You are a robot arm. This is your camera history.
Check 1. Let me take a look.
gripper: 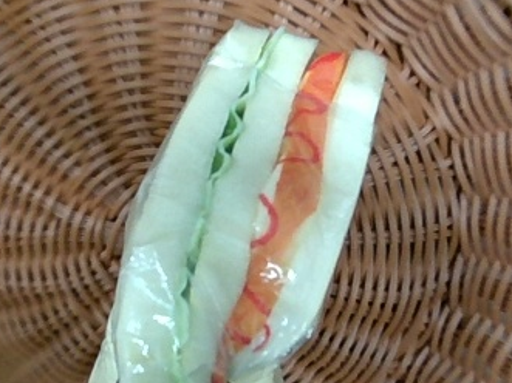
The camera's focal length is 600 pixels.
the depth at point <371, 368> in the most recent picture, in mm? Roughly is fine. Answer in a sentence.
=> The distance from the camera to point <371, 368> in the most recent picture is 240 mm.
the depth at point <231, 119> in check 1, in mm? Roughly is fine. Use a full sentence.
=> The distance from the camera to point <231, 119> in check 1 comes out to 157 mm.
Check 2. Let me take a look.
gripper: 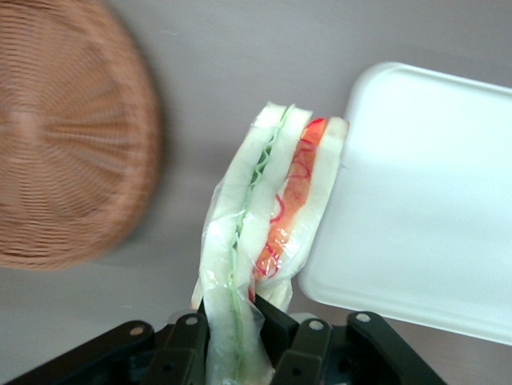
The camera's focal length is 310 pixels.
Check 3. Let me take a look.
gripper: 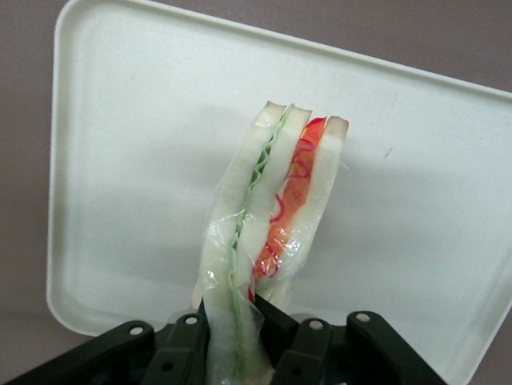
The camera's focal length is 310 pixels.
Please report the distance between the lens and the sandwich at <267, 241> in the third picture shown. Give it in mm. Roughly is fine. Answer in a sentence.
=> The range from the camera to the sandwich at <267, 241> in the third picture shown is 133 mm.
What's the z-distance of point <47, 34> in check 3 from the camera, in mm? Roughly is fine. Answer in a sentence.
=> The z-distance from the camera to point <47, 34> in check 3 is 216 mm.
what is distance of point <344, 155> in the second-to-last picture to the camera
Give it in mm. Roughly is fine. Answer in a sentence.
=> The distance between the lens and point <344, 155> in the second-to-last picture is 322 mm.
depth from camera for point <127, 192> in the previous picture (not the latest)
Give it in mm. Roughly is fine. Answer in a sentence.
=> The camera sees point <127, 192> in the previous picture (not the latest) at a depth of 312 mm.
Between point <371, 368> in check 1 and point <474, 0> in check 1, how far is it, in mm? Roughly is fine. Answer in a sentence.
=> Taking depth into account, point <474, 0> in check 1 and point <371, 368> in check 1 are 142 mm apart.
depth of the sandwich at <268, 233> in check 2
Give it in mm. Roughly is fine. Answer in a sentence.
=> Seen from the camera, the sandwich at <268, 233> in check 2 lies at a depth of 135 mm.
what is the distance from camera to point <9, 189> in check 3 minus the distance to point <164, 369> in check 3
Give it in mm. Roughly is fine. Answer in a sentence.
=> Compared with point <164, 369> in check 3, point <9, 189> in check 3 is farther from the lens by 161 mm.
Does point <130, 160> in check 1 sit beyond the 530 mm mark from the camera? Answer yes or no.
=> no
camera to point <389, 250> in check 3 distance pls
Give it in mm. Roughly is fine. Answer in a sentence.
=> Relative to the camera, point <389, 250> in check 3 sits at a depth of 261 mm.
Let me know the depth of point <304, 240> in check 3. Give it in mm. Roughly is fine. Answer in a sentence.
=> The range from the camera to point <304, 240> in check 3 is 134 mm.
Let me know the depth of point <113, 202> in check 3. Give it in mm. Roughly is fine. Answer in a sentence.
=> The range from the camera to point <113, 202> in check 3 is 249 mm.
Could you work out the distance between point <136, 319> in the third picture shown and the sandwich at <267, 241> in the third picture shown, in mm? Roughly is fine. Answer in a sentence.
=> The estimated distance from the sandwich at <267, 241> in the third picture shown to point <136, 319> in the third picture shown is 208 mm.
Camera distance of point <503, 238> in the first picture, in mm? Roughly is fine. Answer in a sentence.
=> Measured from the camera, point <503, 238> in the first picture is 206 mm away.
